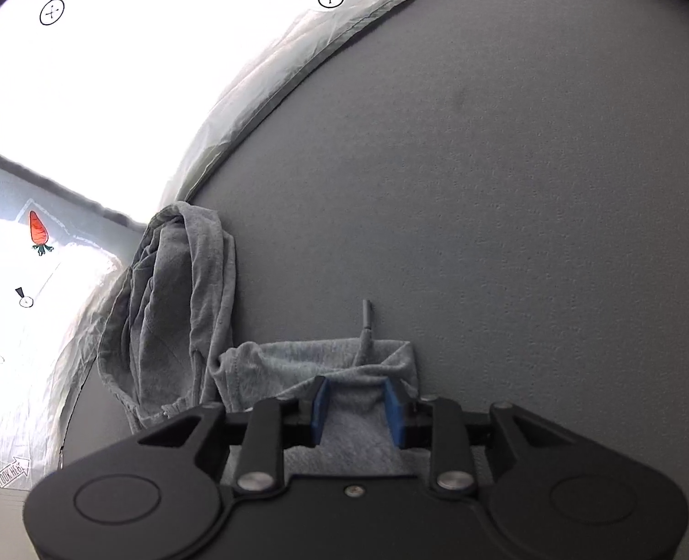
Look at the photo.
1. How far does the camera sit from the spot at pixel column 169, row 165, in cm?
35.5
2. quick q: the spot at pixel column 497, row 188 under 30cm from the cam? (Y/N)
Y.
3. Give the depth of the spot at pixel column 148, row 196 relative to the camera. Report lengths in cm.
36.5
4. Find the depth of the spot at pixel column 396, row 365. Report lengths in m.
0.161
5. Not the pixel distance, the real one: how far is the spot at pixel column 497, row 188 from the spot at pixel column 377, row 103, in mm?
140
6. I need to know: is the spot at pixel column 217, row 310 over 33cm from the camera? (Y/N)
N.
